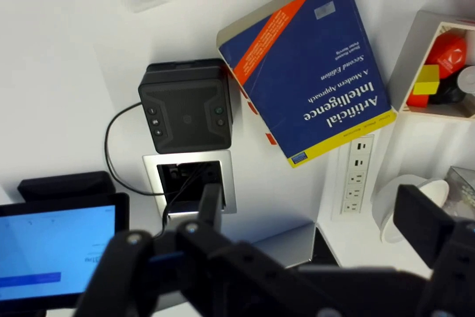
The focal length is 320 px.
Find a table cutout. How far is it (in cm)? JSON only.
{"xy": [228, 182], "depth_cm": 63.4}
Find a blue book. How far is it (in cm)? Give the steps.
Location: (305, 79)
Edges: (248, 100), (369, 44)
Size in the image = √((369 - 248)² + (100 - 44)²) = 133 px
Actual size ≈ 18.4 cm
Depth = focal length × actual size / size in the image = 320 × 18.4 / 133 = 44.3 cm
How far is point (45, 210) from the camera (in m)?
0.562
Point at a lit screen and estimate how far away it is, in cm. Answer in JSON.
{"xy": [50, 251], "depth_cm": 54.0}
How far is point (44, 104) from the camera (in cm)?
52.3
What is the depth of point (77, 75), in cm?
49.7
